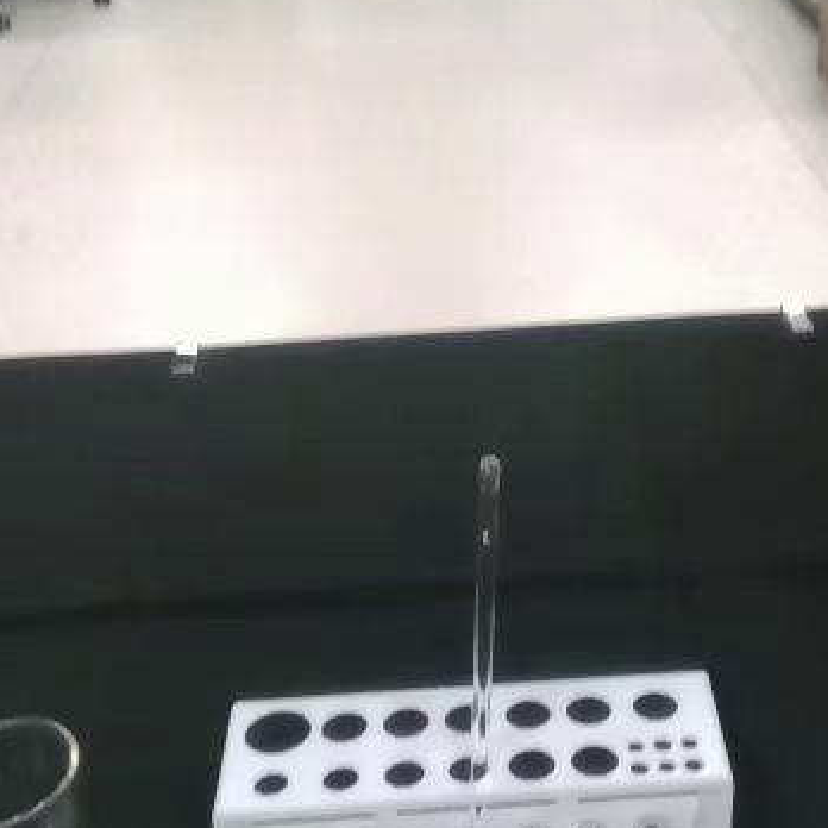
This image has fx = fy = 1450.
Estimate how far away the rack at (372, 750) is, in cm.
63.8
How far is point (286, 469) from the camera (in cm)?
102.0
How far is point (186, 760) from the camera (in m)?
0.780
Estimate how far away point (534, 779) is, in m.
0.655
